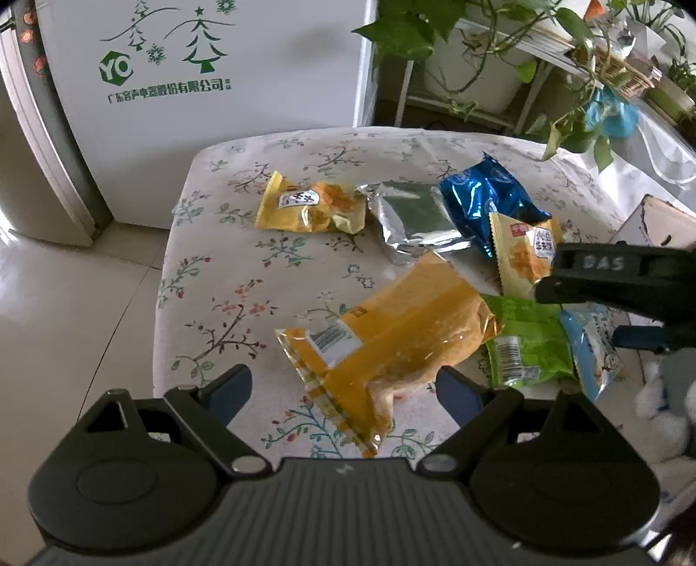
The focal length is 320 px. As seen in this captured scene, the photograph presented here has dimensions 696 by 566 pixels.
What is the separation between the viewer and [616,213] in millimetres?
317

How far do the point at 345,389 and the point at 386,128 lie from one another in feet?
1.082

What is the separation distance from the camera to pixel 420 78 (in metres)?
0.518

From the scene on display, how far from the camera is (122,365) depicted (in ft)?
1.429

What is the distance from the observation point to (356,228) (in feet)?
0.741

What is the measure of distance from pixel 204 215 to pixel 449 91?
517 mm

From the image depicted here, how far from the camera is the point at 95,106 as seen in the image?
31.9cm

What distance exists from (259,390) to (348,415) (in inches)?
2.68

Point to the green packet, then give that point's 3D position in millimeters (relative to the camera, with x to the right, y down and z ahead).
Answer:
(531, 348), at (121, 37, 182)

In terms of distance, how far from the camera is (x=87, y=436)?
2.13 inches

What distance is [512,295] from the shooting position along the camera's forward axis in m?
0.213

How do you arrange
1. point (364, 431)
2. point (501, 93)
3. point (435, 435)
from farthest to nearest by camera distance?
point (501, 93), point (435, 435), point (364, 431)

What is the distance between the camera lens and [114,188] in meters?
0.475

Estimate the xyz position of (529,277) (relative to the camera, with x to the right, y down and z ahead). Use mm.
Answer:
(134, -10, 208)

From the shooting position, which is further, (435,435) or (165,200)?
(165,200)

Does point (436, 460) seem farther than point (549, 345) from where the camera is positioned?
No

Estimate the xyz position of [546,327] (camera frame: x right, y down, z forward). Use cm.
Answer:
(13.9, 2.4, 19.1)

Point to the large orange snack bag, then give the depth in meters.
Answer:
(387, 343), 0.138 meters

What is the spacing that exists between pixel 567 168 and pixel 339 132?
1.089 ft

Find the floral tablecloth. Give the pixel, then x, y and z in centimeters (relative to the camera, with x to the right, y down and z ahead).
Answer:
[209,270], at (-9.6, -1.5, 21.5)
